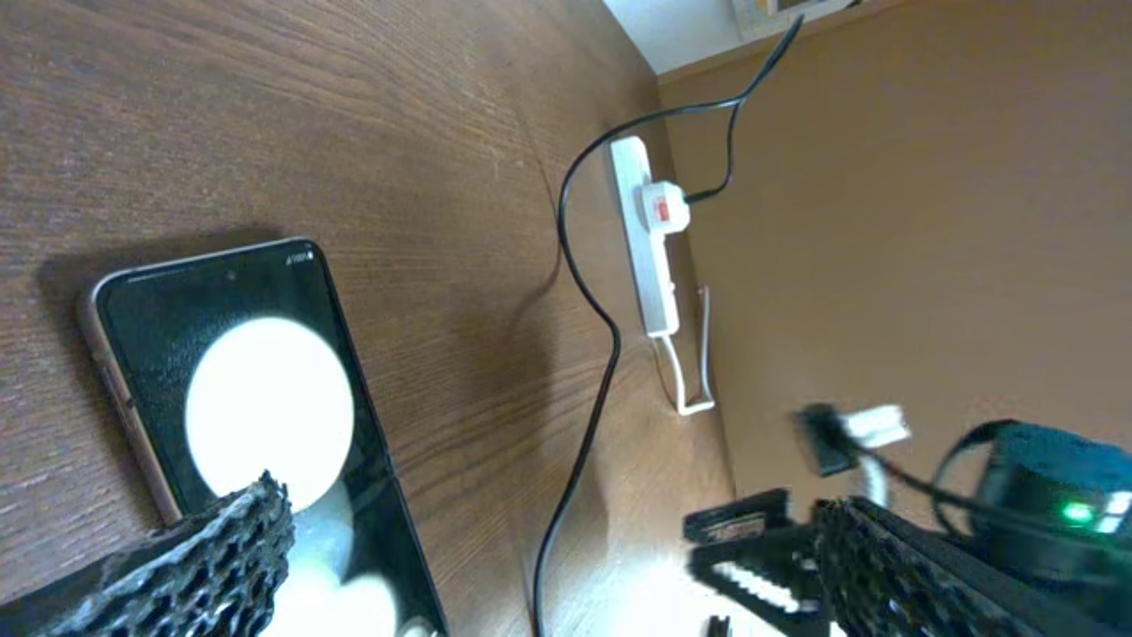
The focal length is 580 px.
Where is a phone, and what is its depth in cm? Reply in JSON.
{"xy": [214, 328], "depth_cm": 15.4}
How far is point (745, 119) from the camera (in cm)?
86.5
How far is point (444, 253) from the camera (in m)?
0.274
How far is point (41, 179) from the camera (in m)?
0.130
